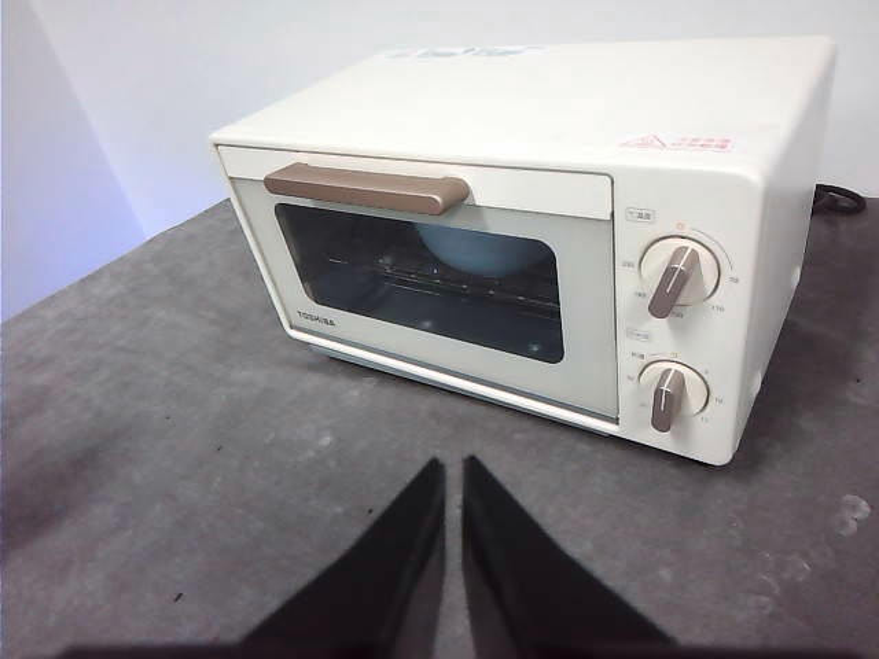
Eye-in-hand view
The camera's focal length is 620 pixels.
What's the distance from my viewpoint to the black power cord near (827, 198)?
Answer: 0.607 m
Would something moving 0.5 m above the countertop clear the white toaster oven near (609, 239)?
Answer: yes
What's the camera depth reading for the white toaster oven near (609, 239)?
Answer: 0.308 m
